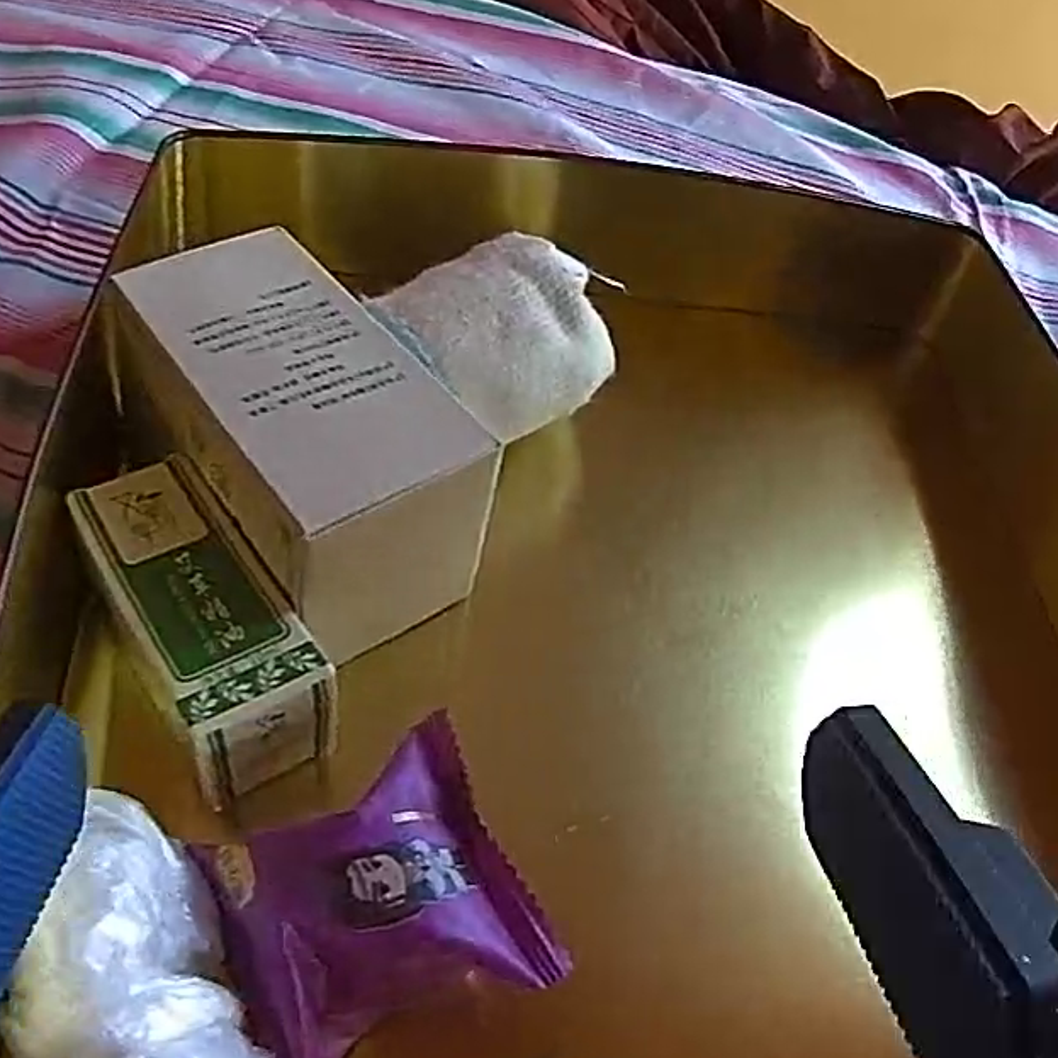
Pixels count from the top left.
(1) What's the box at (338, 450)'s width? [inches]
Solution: about 2.2 inches
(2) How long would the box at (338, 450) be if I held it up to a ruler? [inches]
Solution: about 4.3 inches
